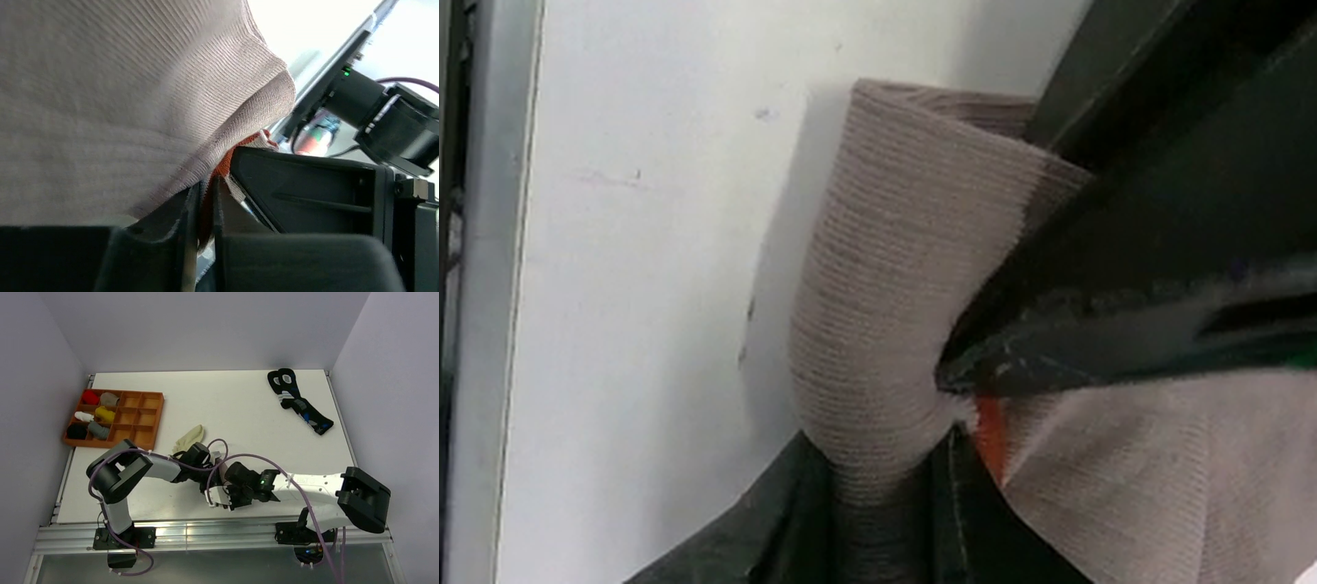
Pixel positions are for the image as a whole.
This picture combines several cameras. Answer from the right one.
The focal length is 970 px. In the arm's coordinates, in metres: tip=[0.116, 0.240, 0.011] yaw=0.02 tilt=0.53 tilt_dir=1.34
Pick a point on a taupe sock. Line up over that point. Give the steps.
Taupe sock: pixel (899, 357)
Going straight down, the gripper lands at: (883, 446)
Error right in the image ≈ 0.000 m
Error up in the image ≈ 0.022 m
Image right, in the arm's axes = (cos(yaw), sin(yaw)) = (cos(0.02), sin(0.02)) = (1.000, 0.020)
Image up, in the arm's axes = (-sin(yaw), cos(yaw)) = (-0.020, 1.000)
Move = error right × image right + error up × image up = 0.000 × (1.000, 0.020) + 0.022 × (-0.020, 1.000) = (0.000, 0.022) m
New position = tip + move = (0.116, 0.240) + (0.000, 0.022) = (0.116, 0.262) m
Distance to move = √(0.000² + 0.022²) = 0.022 m
Lined up before moving (within 0.02 m)? 0.022 ≥ 0.02, so no
